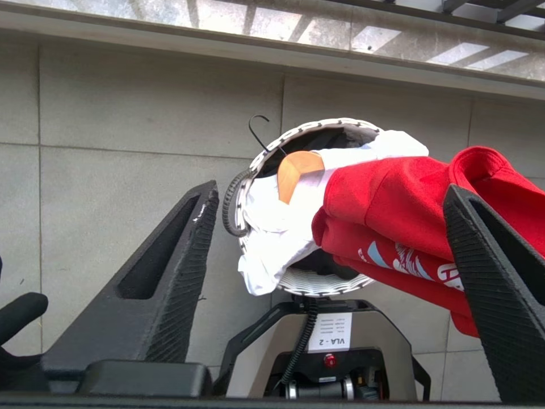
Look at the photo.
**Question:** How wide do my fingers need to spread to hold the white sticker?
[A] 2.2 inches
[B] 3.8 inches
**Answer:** [B]

